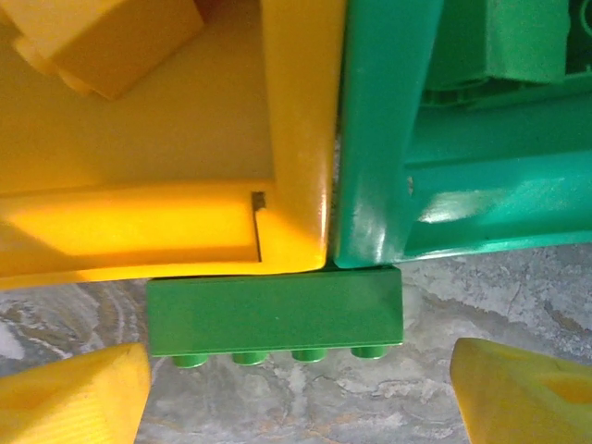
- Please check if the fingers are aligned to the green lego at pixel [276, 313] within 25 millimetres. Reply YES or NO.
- YES
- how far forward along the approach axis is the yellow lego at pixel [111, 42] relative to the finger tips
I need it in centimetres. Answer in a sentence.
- The approach depth from the fingertips to the yellow lego at pixel [111, 42] is about 3.3 centimetres.
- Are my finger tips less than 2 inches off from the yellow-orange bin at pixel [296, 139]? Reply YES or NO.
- NO
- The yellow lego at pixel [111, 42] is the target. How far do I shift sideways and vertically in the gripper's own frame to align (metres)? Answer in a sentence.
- To center the yellow lego at pixel [111, 42] on the tool axis, the gripper moves 0.048 metres to the left and 0.075 metres up.
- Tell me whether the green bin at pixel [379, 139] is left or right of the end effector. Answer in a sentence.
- Relative to my fingers, the green bin at pixel [379, 139] is on my right.
